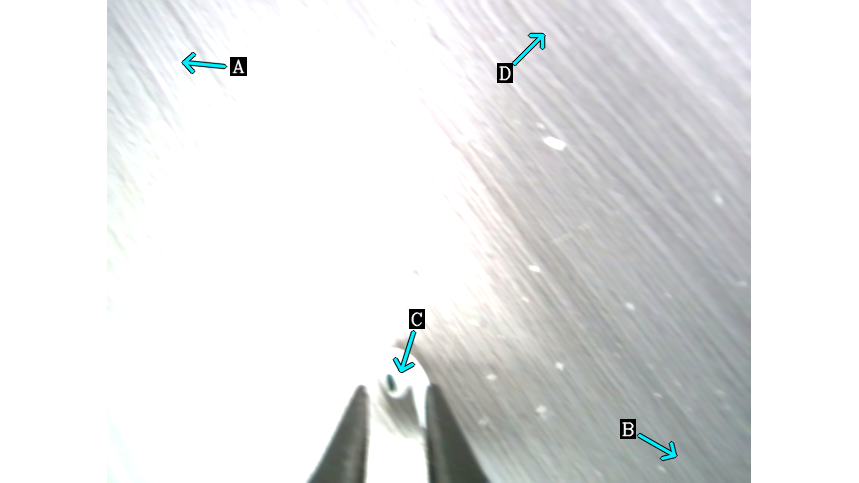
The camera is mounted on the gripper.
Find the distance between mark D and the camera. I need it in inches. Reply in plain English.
Seen from the camera, mark D lies at a depth of 4.6 inches.
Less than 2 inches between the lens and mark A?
nope
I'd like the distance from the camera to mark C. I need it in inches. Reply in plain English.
Judging by eye, mark C is 4.2 inches from the camera.
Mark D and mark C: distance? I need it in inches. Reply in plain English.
The real-world distance between mark D and mark C is approximately 5.5 inches.
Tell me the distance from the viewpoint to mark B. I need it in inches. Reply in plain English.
Seen from the camera, mark B lies at a depth of 4.3 inches.
